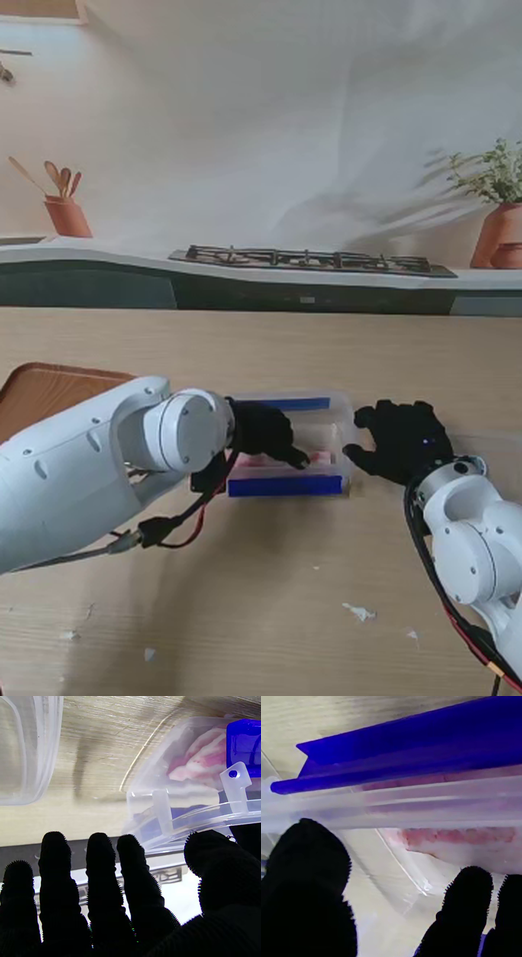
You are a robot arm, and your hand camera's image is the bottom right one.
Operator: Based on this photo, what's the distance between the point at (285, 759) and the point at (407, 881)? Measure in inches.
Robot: About 4.2 inches
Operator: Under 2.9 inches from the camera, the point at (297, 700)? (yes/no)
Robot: No
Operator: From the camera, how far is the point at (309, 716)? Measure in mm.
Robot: About 187 millimeters
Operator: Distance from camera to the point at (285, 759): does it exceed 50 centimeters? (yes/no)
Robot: No
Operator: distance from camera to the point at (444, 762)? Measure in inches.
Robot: About 4.3 inches
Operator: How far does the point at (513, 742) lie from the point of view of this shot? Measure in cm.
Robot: About 9.8 centimeters
